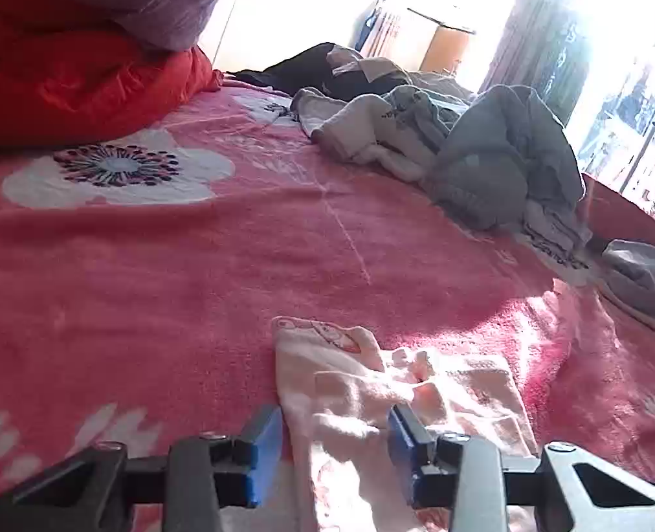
> Check if the surface at <651, 378> is closer to camera than the surface at <597, 436>. Answer yes or no.
No
> Guess how far the surface at <342, 90> is from the lens. Measure in inches. Round it. Reply in plain English.
Depth: 37 inches.
> Does the surface at <463, 406> fall at a range of less than 5.3 inches from the camera? Answer yes or no.
No
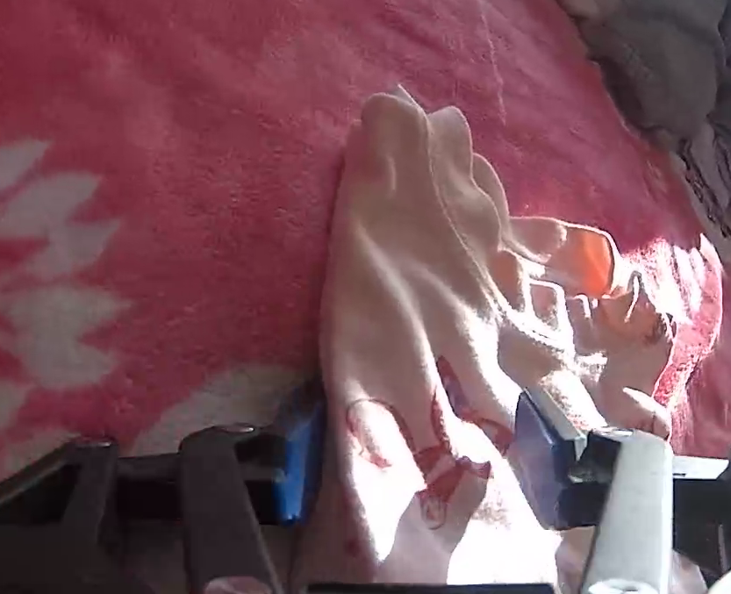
> Check if the surface at <102, 306> is closer to camera than the surface at <424, 147>. Answer yes or no.
Yes
> Guess how far the surface at <151, 459> is from the lens. Measure in inches. Round it. Reply in plain English.
Depth: 4 inches.
> Does the surface at <40, 250> fall at a range of less than 2 inches from the camera? Answer yes or no.
No
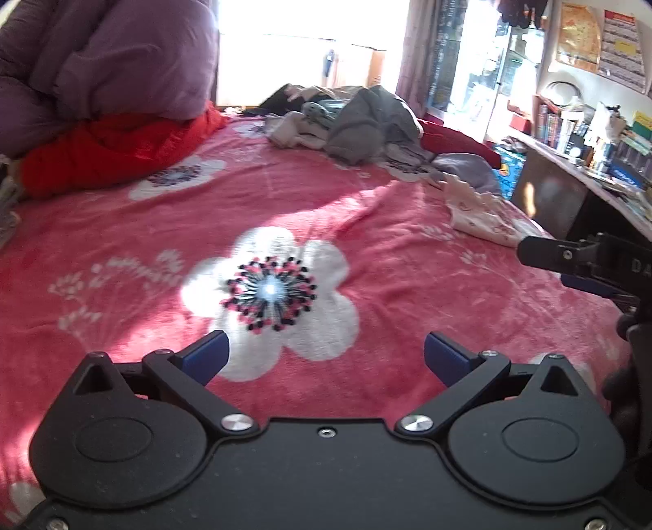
> Check if the surface at <85, 232> is closer to camera than the surface at <422, 368>. Answer yes or no.
No
> Guess how far the surface at <135, 45> is from the lens. Measure in inches. Round it. Reply in plain English.
Depth: 16 inches.
> Does the surface at <580, 191> fall at a range of less than 80 inches from the camera? Answer yes or no.
Yes
